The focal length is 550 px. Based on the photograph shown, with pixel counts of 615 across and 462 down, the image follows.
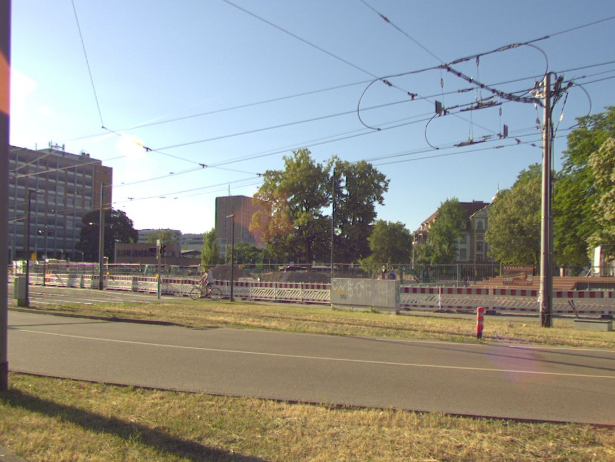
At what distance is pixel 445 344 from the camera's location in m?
12.2

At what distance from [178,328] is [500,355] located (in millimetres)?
8103

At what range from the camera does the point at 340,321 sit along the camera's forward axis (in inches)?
725

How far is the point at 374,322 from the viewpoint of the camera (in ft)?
60.7

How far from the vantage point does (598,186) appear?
1885 inches

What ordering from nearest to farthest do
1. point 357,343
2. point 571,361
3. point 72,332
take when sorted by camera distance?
point 571,361 → point 357,343 → point 72,332

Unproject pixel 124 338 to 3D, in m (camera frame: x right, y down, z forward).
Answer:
(-3.91, 2.24, 11.70)

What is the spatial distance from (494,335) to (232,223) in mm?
17624

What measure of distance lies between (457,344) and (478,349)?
29.5 inches

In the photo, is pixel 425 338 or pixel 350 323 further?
pixel 350 323

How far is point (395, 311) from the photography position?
2178 cm

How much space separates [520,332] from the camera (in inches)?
603

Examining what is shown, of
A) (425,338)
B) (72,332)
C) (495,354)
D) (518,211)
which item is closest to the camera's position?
(495,354)

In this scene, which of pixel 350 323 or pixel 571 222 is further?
pixel 571 222

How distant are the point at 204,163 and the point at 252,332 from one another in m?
8.77

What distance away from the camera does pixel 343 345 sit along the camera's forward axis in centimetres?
1154

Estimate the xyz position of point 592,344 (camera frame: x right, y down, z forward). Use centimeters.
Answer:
(689, 266, 1299)

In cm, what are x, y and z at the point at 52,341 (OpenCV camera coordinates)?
(-500, 212, 1074)

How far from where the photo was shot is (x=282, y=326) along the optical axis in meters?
16.1

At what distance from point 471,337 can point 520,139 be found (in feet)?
20.3

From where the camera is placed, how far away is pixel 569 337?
47.1 ft

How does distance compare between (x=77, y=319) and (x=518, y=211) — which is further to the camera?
(x=518, y=211)

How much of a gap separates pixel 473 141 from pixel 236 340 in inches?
359
